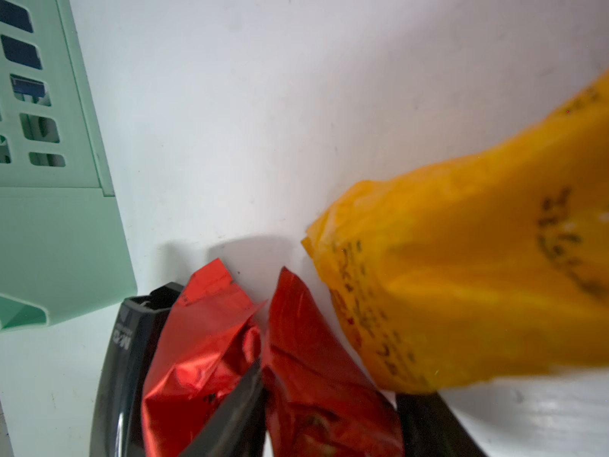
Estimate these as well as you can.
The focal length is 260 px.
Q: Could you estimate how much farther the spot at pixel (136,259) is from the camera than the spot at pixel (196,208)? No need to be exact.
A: 3 centimetres
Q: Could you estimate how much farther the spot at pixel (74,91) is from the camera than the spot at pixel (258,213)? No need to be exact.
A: 5 centimetres
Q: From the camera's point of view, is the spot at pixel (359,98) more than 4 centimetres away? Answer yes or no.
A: yes
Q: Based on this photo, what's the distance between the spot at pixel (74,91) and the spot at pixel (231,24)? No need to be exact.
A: 12 centimetres
